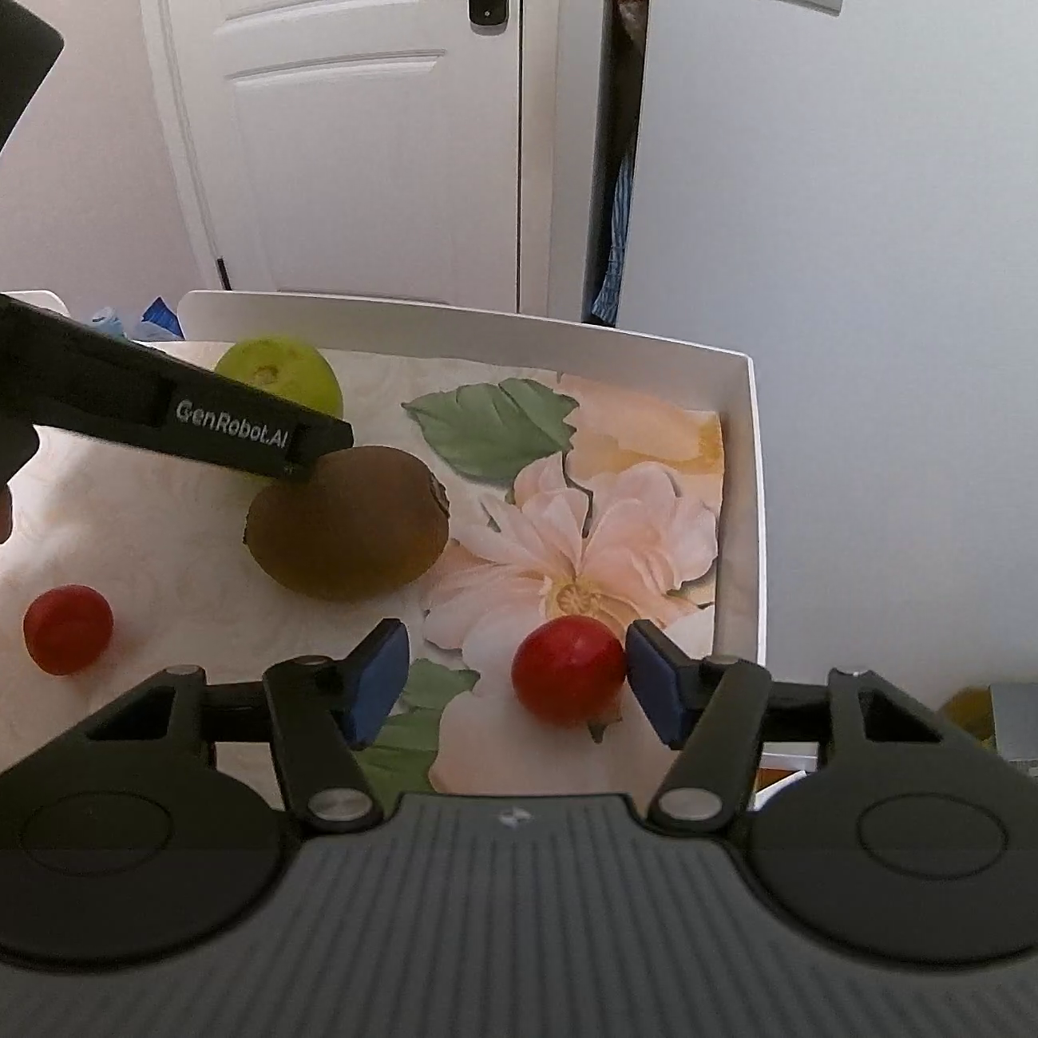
<question>Measuring each object's horizontal distance from the right edge of the image, which is closer, the small red tomato at (568, 668) or the kiwi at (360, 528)?</question>
<answer>the small red tomato</answer>
<question>For someone behind the camera facing the same way, is the green fruit at (280, 366) on their left-hand side?</question>
<answer>yes</answer>
<question>To get the kiwi centred in the shot as soon as possible, should the camera turn right or left?</question>
<answer>left</answer>
<question>If the robot collected items in top-down order as shown in the photo, which of the green fruit at (280, 366) or the kiwi would be collected later?</question>
<answer>the kiwi</answer>
<question>To slide the green fruit at (280, 366) toward the small red tomato at (568, 668), which way should I push it, right or left, from the camera's view?</question>
<answer>right</answer>
